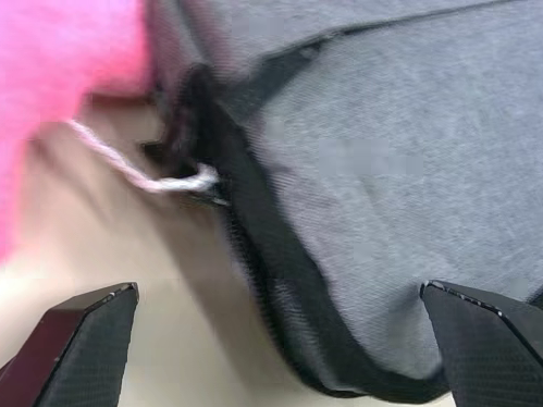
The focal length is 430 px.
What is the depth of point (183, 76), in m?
0.095
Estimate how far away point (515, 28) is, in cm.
14.1
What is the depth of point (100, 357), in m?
0.078
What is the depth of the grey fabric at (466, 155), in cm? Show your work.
True size ≈ 8.6 cm
Edges: (393, 26), (541, 287)
Size in pixels = √((541 − 393)² + (287 − 26)²) = 300 px
Depth = focal length × true size / size in pixels = 430 × 8.6 / 300 = 12.3 cm
